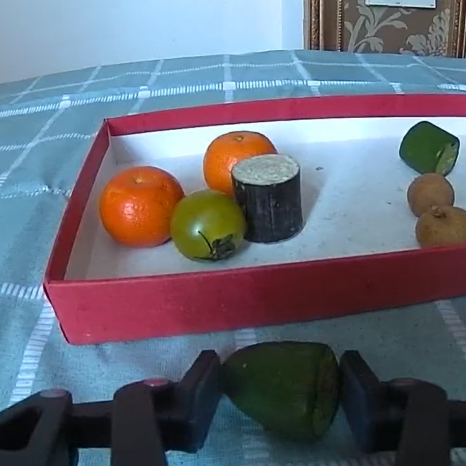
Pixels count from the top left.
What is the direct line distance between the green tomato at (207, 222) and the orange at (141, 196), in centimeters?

3.9 cm

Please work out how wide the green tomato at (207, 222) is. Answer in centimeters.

3.4 cm

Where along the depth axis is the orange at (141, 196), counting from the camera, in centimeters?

22.0 cm

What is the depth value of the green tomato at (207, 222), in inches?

8.2 in

